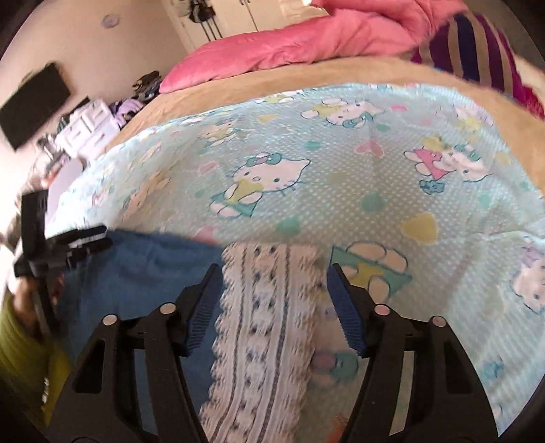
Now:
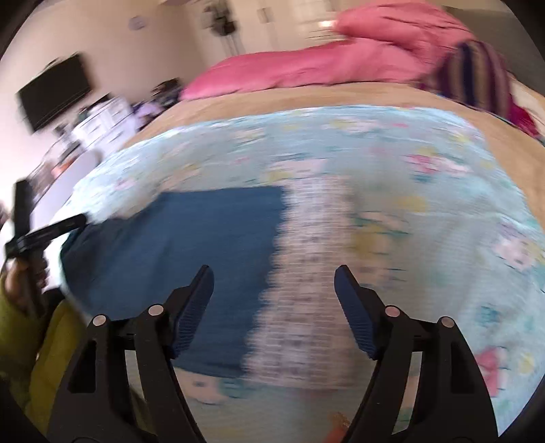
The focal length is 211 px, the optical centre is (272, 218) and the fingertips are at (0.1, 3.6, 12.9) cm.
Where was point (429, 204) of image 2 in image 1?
[439, 228]
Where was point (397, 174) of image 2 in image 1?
[399, 182]
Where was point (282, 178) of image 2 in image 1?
[252, 191]
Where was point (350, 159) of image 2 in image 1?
[339, 159]
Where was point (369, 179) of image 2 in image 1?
[364, 191]
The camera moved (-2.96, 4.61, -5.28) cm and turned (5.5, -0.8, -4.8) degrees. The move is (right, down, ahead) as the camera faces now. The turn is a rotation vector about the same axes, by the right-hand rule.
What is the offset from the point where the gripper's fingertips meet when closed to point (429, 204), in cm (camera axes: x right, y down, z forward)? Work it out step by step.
Same point in image 1: (439, 228)
Lens distortion: too large to triangulate
Depth ~ 18.5 cm
Right of the camera ~ 17.4 cm
Down from the camera ~ -1.5 cm
From the fingertips = (right, down, depth) - fingertips = (17.4, -1.5, 18.5) - (0.1, 3.6, 12.9) = (17.3, -5.1, 5.6) cm
Between the fingers? no
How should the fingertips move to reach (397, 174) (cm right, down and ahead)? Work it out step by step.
Same point in image 1: (399, 182)
Lens distortion: too large to triangulate
Depth ~ 23.0 cm
Right of the camera ~ 15.9 cm
Down from the camera ~ -5.5 cm
From the fingertips = (right, down, depth) - fingertips = (15.9, -5.5, 23.0) - (0.1, 3.6, 12.9) = (15.8, -9.1, 10.1) cm
Between the fingers? no
